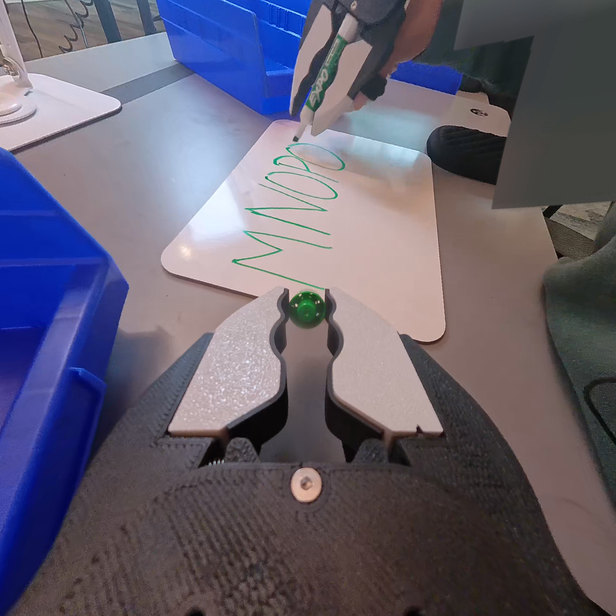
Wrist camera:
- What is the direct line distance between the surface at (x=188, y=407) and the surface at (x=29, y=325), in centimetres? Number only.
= 16.6
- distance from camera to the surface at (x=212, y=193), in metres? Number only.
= 0.262
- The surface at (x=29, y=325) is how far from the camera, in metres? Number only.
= 0.158
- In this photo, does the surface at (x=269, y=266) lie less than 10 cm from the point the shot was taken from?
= No.
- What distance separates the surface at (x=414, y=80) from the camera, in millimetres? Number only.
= 572
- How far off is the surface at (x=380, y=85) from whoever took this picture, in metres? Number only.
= 0.273
